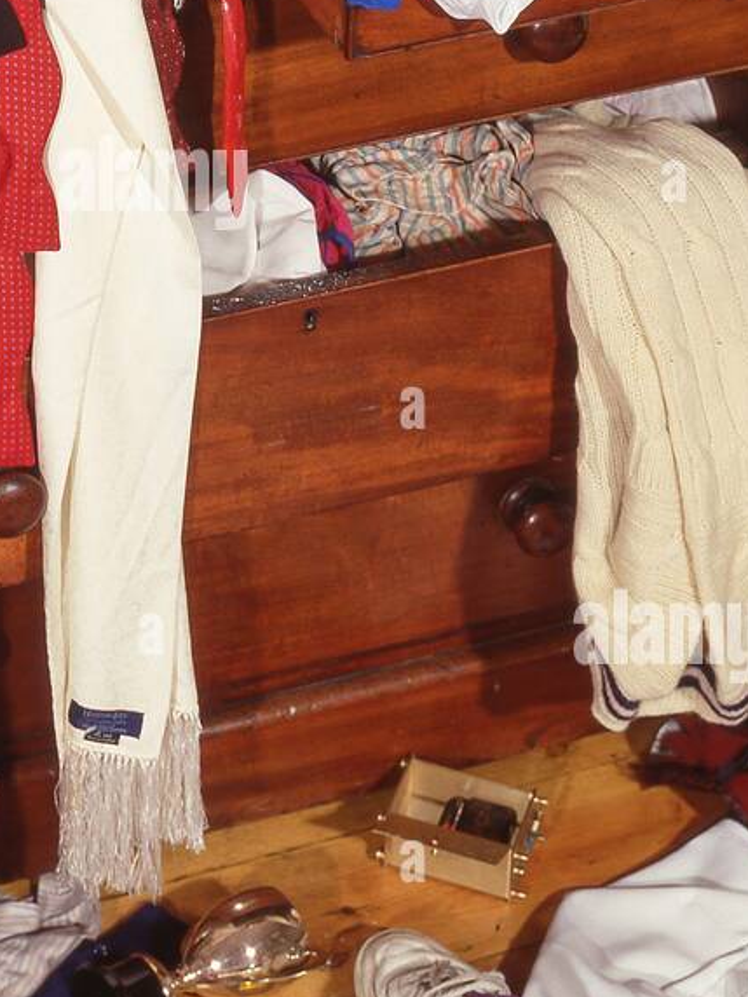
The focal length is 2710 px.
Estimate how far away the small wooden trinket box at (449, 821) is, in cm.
237.3
